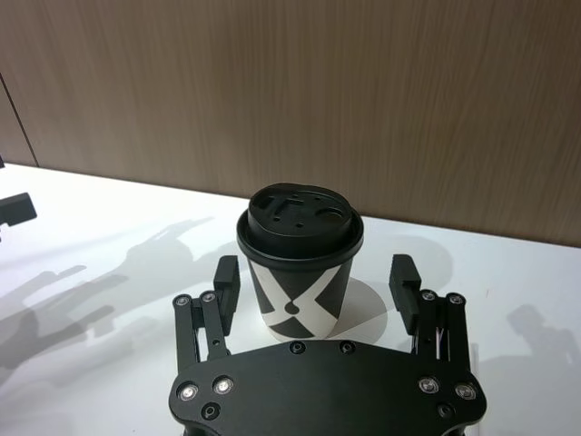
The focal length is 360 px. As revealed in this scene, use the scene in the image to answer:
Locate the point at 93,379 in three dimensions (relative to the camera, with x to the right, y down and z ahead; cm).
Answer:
(-14.5, 11.7, 25.6)

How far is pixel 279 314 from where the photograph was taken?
25.7 centimetres

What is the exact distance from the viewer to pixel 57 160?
0.58m

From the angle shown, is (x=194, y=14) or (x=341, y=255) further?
(x=194, y=14)

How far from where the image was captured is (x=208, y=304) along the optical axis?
151 mm

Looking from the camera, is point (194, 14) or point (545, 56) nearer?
point (545, 56)

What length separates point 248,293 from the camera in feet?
1.09

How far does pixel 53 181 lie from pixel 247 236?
46.8 centimetres

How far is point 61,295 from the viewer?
332 mm

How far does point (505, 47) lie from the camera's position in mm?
309

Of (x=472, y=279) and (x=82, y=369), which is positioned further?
(x=472, y=279)

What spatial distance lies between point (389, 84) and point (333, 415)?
1.084 feet

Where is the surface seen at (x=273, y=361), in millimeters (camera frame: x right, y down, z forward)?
(-6, 46, 115)

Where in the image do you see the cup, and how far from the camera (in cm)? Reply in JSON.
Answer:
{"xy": [300, 264], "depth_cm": 21.7}

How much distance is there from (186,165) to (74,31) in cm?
21.1

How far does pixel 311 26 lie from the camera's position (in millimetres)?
352

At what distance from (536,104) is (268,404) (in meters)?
0.36

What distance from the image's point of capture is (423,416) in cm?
9.7
